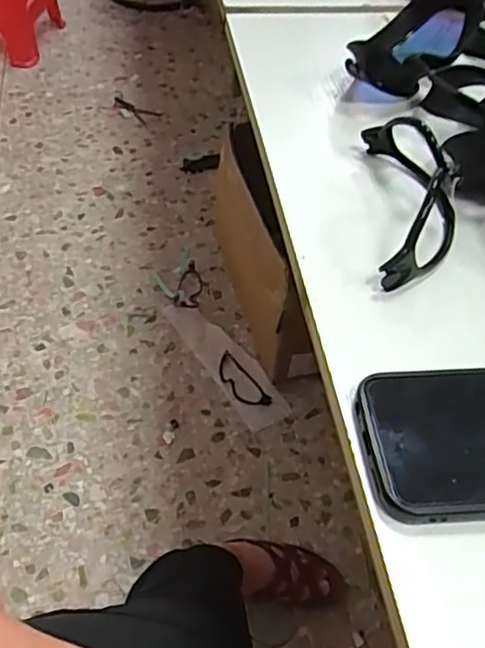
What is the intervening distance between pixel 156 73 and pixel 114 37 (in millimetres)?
285

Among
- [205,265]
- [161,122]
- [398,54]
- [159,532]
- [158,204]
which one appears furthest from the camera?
[161,122]

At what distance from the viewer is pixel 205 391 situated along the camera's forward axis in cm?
123.1

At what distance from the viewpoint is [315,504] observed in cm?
108.3

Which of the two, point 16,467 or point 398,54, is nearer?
point 398,54

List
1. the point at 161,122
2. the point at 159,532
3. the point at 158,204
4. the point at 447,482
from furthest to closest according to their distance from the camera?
the point at 161,122
the point at 158,204
the point at 159,532
the point at 447,482

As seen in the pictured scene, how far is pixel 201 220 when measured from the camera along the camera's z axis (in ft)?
5.176

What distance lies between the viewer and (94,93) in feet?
6.359

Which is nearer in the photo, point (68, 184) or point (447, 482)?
point (447, 482)

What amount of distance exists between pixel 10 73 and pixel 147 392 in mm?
1378

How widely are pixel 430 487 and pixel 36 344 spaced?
1134mm

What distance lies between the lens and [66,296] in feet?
4.513

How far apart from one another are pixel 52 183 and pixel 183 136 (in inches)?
16.45

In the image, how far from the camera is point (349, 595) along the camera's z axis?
983mm

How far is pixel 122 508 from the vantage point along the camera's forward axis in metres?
1.059

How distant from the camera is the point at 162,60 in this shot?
2093mm

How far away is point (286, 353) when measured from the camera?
1.210m

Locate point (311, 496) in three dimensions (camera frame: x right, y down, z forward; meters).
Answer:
(0.123, 0.310, 1.090)

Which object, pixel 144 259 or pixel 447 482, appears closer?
pixel 447 482

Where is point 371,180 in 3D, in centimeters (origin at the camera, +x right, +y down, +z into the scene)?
(9.3, -10.3, 45.5)

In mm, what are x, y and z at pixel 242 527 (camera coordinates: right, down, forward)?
(0, 353, 1048)

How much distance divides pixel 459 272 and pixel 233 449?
0.820 metres

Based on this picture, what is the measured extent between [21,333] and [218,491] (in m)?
0.554
